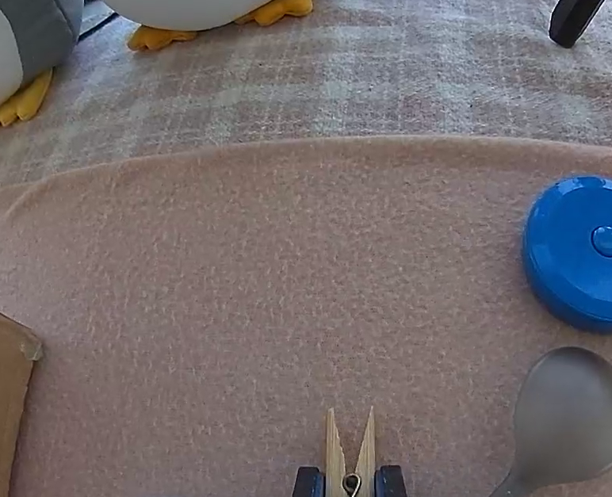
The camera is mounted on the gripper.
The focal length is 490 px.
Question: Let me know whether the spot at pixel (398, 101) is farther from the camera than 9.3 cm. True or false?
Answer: true

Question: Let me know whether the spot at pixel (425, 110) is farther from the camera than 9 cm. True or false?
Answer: true

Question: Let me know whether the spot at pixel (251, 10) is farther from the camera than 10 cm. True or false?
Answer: true

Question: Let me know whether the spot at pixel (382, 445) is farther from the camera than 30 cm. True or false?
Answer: false

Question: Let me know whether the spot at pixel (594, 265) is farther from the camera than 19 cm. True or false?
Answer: false

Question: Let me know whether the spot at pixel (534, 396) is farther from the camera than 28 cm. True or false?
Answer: false

